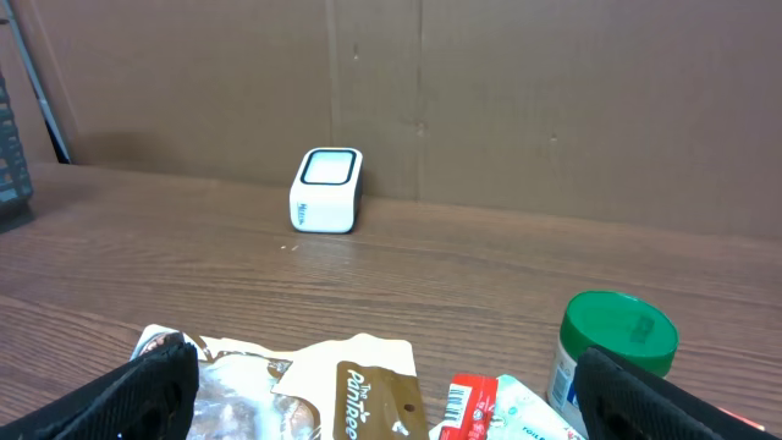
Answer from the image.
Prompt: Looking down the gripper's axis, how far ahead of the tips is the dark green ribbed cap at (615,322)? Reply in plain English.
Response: The along-axis distance from the fingertips to the dark green ribbed cap at (615,322) works out to 13.4 cm.

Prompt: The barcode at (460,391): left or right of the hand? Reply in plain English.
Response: To bring the tool in line with the barcode at (460,391), nudge it right.

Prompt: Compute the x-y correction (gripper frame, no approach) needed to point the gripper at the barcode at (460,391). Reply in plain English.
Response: To center the barcode at (460,391) on the tool axis, the gripper moves 4.9 cm to the right and 15.1 cm down.

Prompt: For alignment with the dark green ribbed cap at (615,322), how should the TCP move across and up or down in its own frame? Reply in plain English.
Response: To line the gripper up with the dark green ribbed cap at (615,322) in its own frame, it should move 14.7 cm to the right and 9.6 cm down.

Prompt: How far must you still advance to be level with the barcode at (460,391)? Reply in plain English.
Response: The axial distance from the jaws to the barcode at (460,391) is 12.7 cm.

